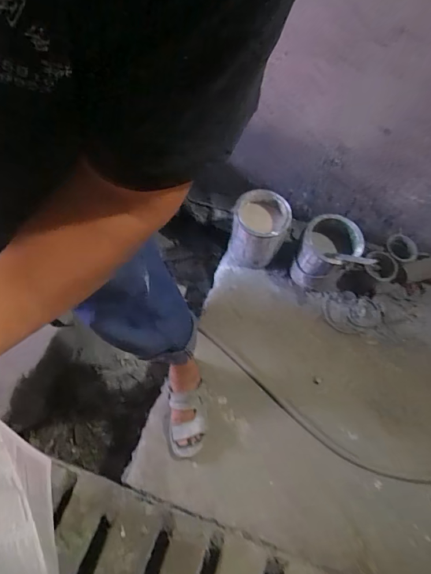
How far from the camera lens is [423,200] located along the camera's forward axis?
111.4cm

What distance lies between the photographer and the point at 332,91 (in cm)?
94.2

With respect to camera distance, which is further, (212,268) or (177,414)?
(212,268)

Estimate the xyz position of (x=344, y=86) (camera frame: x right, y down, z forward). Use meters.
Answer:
(0.310, -0.482, 0.911)

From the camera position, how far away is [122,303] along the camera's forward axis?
610 millimetres

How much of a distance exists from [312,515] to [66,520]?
2.139 feet

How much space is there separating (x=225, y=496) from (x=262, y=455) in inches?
5.94

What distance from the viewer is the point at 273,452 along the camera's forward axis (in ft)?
3.69

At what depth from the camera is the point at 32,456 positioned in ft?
2.42

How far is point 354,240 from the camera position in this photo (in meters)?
1.17

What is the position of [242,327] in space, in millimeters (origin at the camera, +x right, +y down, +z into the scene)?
(88, 134, 1244)

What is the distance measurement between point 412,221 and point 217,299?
0.67 meters

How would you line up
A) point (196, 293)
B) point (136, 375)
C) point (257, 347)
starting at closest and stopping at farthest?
point (257, 347), point (136, 375), point (196, 293)

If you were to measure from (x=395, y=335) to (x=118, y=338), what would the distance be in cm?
100.2

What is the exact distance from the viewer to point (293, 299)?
1.30 meters

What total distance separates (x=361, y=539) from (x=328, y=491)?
5.39 inches

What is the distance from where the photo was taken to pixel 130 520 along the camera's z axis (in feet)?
3.29

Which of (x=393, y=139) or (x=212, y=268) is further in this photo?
(x=212, y=268)

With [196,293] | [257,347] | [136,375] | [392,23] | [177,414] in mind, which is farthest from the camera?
[196,293]

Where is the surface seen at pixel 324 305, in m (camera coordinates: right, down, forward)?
(0.372, 0.064, 1.290)

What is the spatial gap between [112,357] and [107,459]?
352 mm

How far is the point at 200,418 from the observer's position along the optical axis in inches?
40.65

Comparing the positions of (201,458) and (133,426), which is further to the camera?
(133,426)
